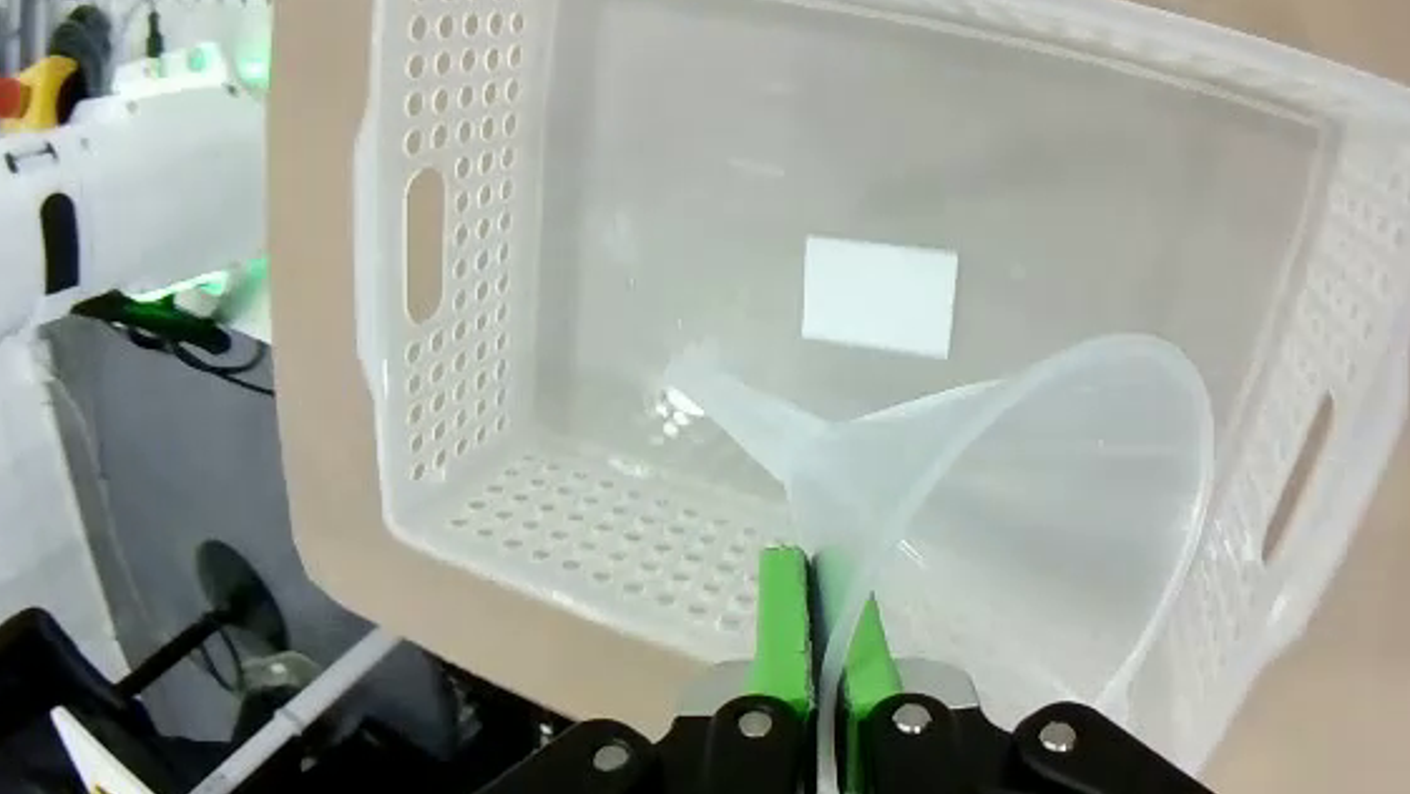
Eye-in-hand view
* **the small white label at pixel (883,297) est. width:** 3.6 cm
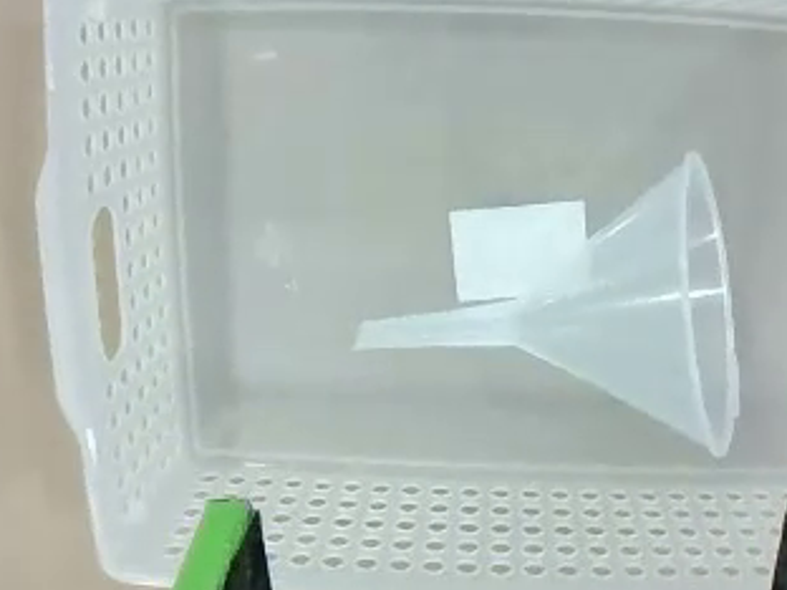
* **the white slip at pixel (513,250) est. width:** 3.3 cm
